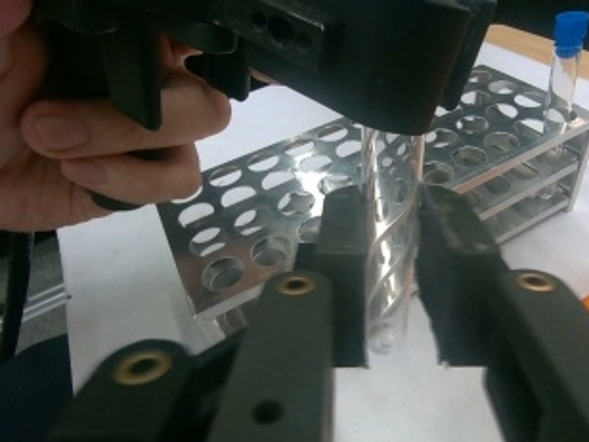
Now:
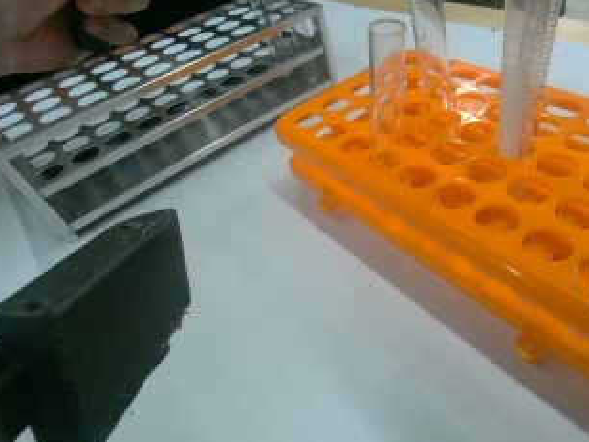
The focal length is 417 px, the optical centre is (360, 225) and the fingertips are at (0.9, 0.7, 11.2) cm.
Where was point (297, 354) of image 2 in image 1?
out of view
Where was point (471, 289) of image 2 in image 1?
out of view
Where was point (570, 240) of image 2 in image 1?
out of view
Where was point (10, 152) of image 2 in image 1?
[219, 311]
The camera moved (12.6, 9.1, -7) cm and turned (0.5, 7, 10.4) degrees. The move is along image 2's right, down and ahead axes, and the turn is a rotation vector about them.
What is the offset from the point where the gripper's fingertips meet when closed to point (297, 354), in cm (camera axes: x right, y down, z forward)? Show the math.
In image 1: out of view, so can't triangulate
Estimated depth ≈ 19.6 cm
Right of the camera = (x − centre x) × depth / focal length = (297 − 360) × 19.6 / 417 = -3.0 cm
Down from the camera = (y − centre y) × depth / focal length = (354 − 225) × 19.6 / 417 = 6.1 cm
From the fingertips = (right, down, depth) − fingertips = (-3.0, 6.1, 19.6) − (0.9, 0.7, 11.2) = (-3.9, 5.4, 8.4) cm
Would the fingertips close on that exact spot? no
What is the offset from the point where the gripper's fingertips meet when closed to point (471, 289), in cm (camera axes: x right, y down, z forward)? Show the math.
In image 1: out of view, so can't triangulate
Estimated depth ≈ 18.4 cm
Right of the camera = (x − centre x) × depth / focal length = (471 − 360) × 18.4 / 417 = 4.9 cm
Down from the camera = (y − centre y) × depth / focal length = (289 − 225) × 18.4 / 417 = 2.8 cm
From the fingertips = (right, down, depth) − fingertips = (4.9, 2.8, 18.4) − (0.9, 0.7, 11.2) = (4.0, 2.1, 7.2) cm
Would the fingertips close on that exact spot? no
